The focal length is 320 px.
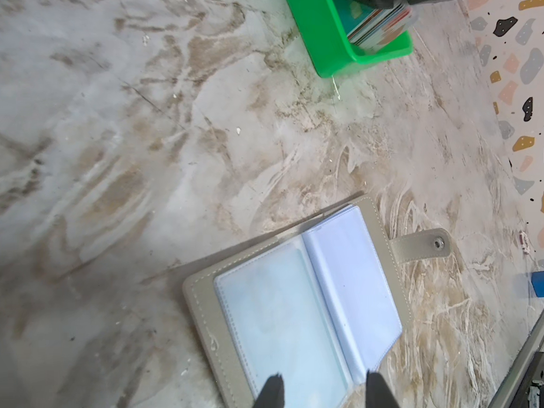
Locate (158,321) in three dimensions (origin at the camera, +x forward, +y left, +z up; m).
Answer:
(0.143, 0.046, -0.047)

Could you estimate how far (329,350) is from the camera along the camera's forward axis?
17.9 centimetres

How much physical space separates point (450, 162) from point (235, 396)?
35.1 cm

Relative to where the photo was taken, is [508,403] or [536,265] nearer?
[508,403]

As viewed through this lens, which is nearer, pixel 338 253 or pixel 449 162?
pixel 338 253

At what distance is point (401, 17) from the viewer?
23.2 cm

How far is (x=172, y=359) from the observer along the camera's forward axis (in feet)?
0.467

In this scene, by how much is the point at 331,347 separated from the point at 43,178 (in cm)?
15.5

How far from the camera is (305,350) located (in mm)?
169

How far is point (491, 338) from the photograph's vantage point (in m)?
0.326

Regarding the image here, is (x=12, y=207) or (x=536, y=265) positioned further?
(x=536, y=265)

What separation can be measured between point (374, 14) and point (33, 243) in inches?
9.23

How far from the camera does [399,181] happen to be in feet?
0.932

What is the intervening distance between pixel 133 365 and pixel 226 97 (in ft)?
0.438

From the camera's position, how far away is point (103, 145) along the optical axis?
0.489 feet

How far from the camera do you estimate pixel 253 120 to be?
0.199 metres

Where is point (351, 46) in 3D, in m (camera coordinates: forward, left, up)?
(0.234, -0.061, 0.110)

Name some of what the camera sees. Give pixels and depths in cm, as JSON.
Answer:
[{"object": "green tray", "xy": [308, 2], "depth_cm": 23.1}]
